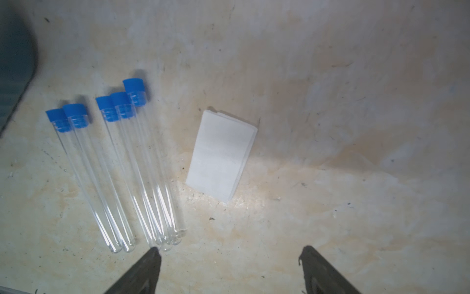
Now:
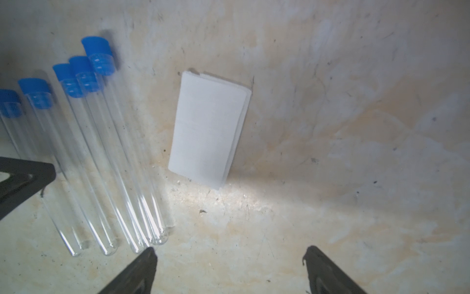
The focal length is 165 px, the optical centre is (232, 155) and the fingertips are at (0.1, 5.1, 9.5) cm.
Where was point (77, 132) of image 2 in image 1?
[107, 148]
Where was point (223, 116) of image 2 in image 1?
[234, 146]
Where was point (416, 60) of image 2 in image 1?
[381, 117]
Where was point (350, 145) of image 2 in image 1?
[331, 175]
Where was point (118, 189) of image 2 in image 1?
[140, 197]
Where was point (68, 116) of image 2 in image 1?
[100, 134]
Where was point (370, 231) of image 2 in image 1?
[344, 240]
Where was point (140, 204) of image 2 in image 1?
[158, 210]
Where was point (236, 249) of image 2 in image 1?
[238, 250]
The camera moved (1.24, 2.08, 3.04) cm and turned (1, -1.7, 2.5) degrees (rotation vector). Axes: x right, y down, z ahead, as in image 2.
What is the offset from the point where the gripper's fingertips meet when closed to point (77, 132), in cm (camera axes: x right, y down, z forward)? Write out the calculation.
Match in image 1: (107, 148)
Lens distortion: small
Corrected for the turn = (107, 148) rotated by (-1, 1.7, -2.5) degrees = (114, 156)
Disparity in x = 114 - 77 = 37 px
Pixels from centre = 114 - 232 = -118 px
Depth = (focal length * move right - pixels from centre * move ahead) / disparity = (165 * 1.24 - (-118) * 3.04) / 37 = (204.6 - (-358.72)) / 37 = 563.32 / 37 = 15.2 cm
Right of the camera = (x - centre x) * depth / focal length = (77 - 232) * 15.2 / 165 = -14.3 cm
Down from the camera = (y - centre y) * depth / focal length = (132 - 155) * 15.2 / 165 = -2.1 cm
From the fingertips = (right, down, depth) - fingertips = (-14.3, -2.1, 15.2) - (0.1, 5.1, 9.5) = (-14.4, -7.2, 5.7) cm
If I closed now, would that point be between the fingertips? no
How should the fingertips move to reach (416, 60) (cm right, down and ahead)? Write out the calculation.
Match in image 1: (381, 117)
Lens distortion: small
Corrected for the turn = (381, 117) rotated by (-1, 1.7, -2.5) degrees = (388, 112)
Disparity in y = 112 - 60 = 52 px
Pixels from centre = 112 - 155 = -43 px
Depth = (focal length * move down - pixels from centre * move ahead) / disparity = (165 * 2.08 - (-43) * 3.04) / 52 = (343.2 - (-130.72)) / 52 = 473.92 / 52 = 9.1 cm
Right of the camera ~ 10.2 cm
Down from the camera ~ -5.0 cm
From the fingertips = (right, down, depth) - fingertips = (10.2, -5.0, 9.1) - (0.1, 5.1, 9.5) = (10.1, -10.1, -0.4) cm
If I closed now, would that point be between the fingertips? no
